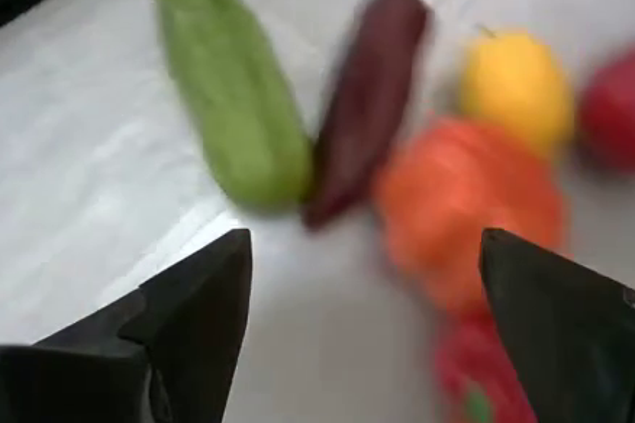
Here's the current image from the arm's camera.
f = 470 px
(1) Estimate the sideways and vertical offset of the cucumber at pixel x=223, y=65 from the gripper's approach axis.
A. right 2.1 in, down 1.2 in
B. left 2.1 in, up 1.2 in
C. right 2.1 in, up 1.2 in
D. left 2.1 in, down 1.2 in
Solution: B.
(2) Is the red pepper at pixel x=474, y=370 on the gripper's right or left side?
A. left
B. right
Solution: B.
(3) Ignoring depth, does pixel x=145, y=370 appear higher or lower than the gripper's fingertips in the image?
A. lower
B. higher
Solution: A.
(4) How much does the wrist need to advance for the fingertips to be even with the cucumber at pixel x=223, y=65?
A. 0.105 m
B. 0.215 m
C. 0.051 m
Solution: A.
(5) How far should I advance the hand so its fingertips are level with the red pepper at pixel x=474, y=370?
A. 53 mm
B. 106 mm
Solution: A.
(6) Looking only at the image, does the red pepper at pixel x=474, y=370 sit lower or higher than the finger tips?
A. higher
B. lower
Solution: B.
